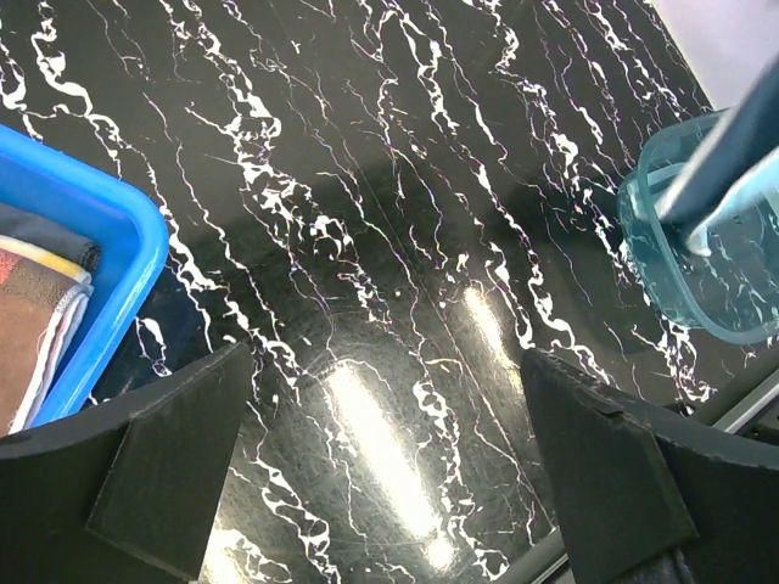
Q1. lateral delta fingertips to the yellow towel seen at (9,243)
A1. From here, 29.1 cm left.

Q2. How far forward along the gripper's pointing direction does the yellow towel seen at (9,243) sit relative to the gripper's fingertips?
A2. I'd say 17.9 cm.

